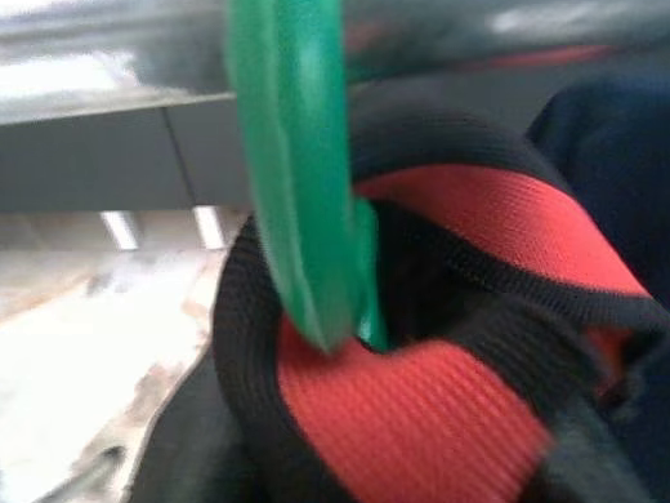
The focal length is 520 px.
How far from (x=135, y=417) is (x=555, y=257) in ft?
2.862

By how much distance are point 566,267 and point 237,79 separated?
0.046 m

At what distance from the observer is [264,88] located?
62mm

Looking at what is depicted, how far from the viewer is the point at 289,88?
0.062 meters

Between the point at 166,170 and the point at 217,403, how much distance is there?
782mm

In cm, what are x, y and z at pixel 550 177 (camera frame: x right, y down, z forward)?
(2.8, -1.0, 6.9)

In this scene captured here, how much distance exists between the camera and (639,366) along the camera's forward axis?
0.068m

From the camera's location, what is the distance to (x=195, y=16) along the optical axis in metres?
0.072

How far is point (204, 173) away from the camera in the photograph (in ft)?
2.608

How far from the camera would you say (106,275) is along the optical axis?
39.27 inches

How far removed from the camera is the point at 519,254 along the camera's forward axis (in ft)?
0.208

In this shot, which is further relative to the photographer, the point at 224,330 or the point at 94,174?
the point at 94,174

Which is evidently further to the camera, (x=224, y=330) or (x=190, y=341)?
(x=190, y=341)

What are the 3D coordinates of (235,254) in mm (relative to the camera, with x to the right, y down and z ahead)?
(-12, 1, 64)

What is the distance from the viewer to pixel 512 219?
0.065 m

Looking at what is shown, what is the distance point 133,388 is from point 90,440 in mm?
100

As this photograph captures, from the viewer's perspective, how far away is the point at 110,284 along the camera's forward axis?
983 mm

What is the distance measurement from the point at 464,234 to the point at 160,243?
3.440ft

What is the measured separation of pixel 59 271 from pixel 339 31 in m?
1.093

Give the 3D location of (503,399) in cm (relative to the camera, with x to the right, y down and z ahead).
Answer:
(1.8, 1.6, 5.5)
